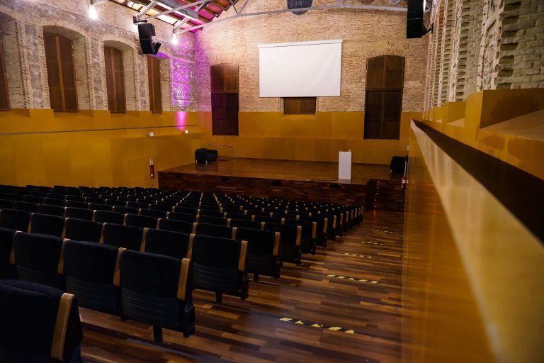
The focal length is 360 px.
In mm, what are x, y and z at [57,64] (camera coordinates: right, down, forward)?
(-6800, -3720, 11500)

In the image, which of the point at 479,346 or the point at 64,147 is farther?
the point at 64,147

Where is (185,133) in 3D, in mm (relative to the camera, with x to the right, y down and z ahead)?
(-3910, -2154, 16328)

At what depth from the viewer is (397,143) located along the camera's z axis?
15.2 metres

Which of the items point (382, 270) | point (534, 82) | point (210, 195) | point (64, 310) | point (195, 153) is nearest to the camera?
point (64, 310)

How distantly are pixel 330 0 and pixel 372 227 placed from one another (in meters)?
10.7

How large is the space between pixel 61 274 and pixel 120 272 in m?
0.69

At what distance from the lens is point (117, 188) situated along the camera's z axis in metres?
10.0

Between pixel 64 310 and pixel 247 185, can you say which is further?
pixel 247 185

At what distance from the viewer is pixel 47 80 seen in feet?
35.9

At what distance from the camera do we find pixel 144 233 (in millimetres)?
3771

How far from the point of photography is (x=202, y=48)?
1759 centimetres

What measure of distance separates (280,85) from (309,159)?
11.8 ft

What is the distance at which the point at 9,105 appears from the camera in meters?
10.0

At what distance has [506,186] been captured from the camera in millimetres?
570

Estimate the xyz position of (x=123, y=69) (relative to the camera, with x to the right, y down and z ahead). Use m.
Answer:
(-5.76, -4.33, 14.05)

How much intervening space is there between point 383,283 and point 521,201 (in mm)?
4596

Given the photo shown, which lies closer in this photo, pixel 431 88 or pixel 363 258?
pixel 363 258

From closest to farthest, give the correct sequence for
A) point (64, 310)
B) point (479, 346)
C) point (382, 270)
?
point (479, 346)
point (64, 310)
point (382, 270)

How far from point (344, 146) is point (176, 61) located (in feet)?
27.8

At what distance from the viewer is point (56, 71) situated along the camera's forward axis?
11477 mm

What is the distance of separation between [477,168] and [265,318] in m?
2.93

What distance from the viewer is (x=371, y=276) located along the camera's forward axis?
16.3 ft
